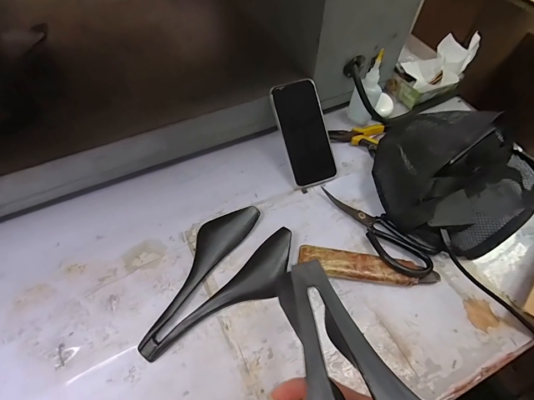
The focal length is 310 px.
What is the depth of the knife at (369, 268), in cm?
42.4
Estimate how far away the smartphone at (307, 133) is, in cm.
49.6
